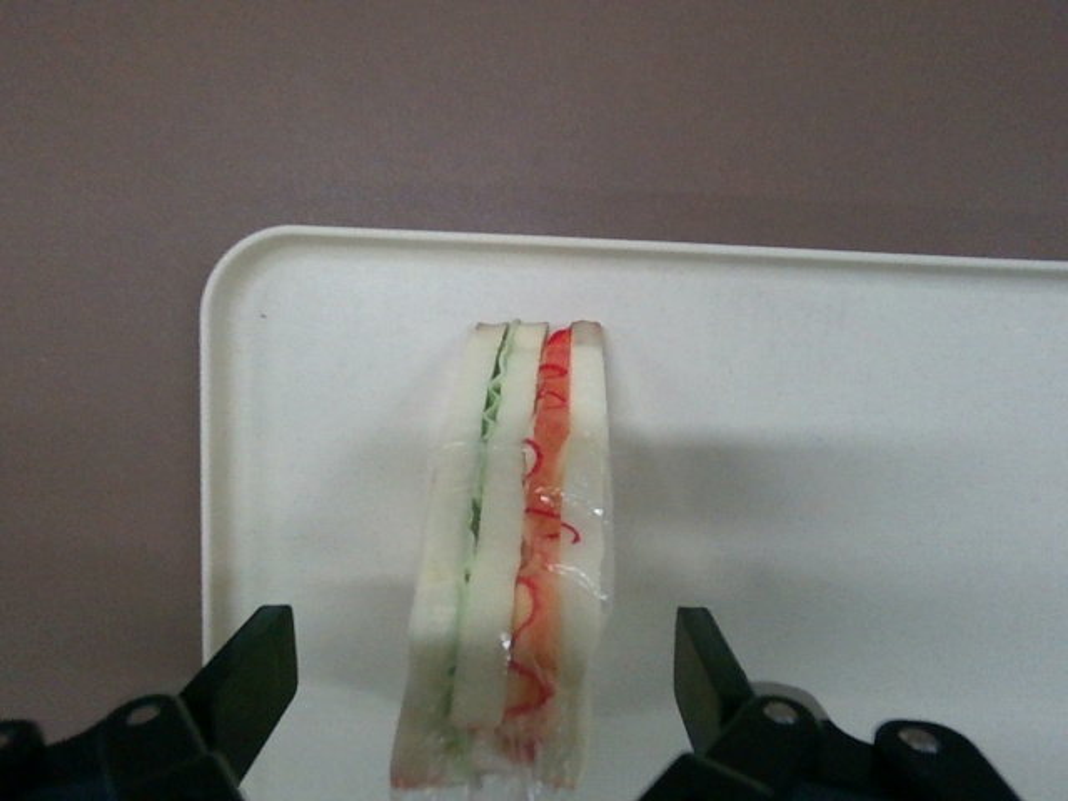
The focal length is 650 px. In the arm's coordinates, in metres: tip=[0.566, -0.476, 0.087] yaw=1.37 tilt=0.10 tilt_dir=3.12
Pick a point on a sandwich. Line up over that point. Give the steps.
Sandwich: pixel (519, 553)
Going straight down, the gripper lands at: (490, 616)
Offset right in the picture ≈ 0.008 m
Offset up in the picture ≈ 0.016 m
Picture right, in the arm's axes = (cos(yaw), sin(yaw)) = (cos(1.37), sin(1.37)) = (0.199, 0.980)
Picture up, in the arm's axes = (-sin(yaw), cos(yaw)) = (-0.980, 0.199)
Move = offset right × picture right + offset up × picture up = 0.008 × (0.199, 0.980) + 0.016 × (-0.980, 0.199) = (-0.014, 0.011) m
New position = tip + move = (0.566, -0.476) + (-0.014, 0.011) = (0.552, -0.465) m
Distance to move = √((-0.014)² + 0.011²) = 0.018 m
Lined up before moving (within 0.02 m)? 0.018 < 0.02, so yes
